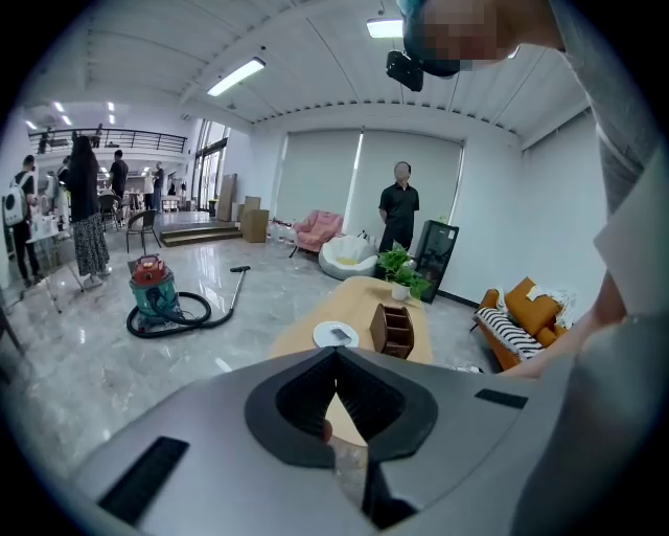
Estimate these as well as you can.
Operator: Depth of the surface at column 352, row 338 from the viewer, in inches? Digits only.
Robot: 20.0
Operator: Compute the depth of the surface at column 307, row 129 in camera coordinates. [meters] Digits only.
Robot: 2.666
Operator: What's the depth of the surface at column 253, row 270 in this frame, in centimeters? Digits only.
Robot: 194.8
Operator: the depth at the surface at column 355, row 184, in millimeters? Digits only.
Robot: 2659
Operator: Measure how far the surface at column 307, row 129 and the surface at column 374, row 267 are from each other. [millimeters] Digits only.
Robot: 3177
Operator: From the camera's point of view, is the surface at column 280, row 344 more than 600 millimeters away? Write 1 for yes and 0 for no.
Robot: 0
